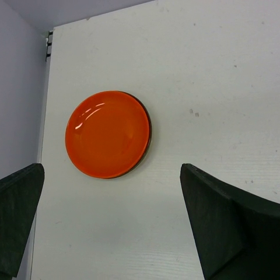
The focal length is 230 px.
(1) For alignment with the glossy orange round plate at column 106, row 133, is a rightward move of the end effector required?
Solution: No.
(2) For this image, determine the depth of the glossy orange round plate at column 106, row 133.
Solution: 0.408 m.
